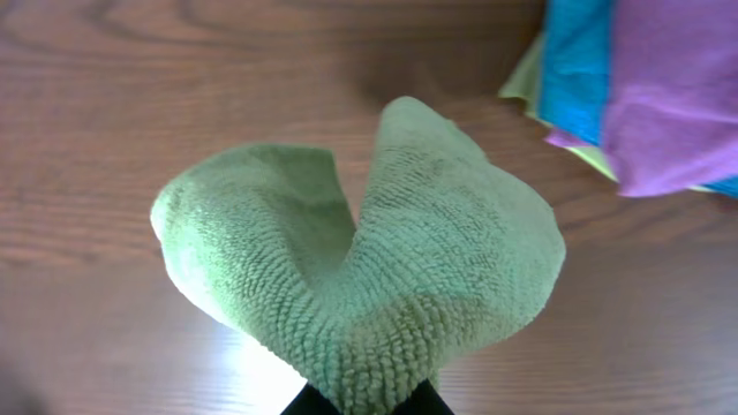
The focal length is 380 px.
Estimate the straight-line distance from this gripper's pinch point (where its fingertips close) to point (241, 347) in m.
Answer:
0.33

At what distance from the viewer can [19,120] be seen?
387 mm

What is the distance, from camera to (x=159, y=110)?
14.49 inches

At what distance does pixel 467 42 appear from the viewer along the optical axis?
330 mm

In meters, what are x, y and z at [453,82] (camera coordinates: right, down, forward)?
(0.079, -0.111, 0.335)

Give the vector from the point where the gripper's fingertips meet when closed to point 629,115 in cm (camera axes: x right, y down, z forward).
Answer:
(19.5, -10.2, 17.9)

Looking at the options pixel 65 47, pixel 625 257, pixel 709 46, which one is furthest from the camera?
pixel 65 47

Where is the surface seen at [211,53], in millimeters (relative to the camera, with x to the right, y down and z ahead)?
(-148, -146, 357)

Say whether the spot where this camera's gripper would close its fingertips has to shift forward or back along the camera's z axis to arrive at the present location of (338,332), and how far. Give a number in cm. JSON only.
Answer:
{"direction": "back", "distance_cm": 1.7}

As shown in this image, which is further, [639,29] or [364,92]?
[364,92]

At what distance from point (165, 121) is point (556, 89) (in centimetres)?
35.7

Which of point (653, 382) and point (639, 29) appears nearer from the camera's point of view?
point (639, 29)

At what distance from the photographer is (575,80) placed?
0.950 ft

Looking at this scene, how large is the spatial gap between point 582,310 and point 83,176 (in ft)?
1.67

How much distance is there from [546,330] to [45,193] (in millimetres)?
522

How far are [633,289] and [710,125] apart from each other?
0.500ft

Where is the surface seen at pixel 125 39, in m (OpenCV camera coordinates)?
(-0.238, -0.164, 0.366)

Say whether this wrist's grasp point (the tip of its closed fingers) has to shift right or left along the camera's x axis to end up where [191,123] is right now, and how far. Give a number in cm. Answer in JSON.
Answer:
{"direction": "left", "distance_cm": 17.0}

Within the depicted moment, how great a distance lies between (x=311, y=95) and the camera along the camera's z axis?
0.35 metres

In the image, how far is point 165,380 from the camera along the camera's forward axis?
1.288ft

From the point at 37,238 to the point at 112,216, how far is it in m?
0.09

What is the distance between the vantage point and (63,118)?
0.38 meters

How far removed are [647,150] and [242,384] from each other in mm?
419

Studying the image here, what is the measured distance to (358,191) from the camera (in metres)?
0.35

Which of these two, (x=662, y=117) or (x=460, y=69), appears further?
(x=460, y=69)

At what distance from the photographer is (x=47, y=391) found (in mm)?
410

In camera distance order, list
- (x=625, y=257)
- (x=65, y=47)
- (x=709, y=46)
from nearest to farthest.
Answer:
1. (x=709, y=46)
2. (x=625, y=257)
3. (x=65, y=47)
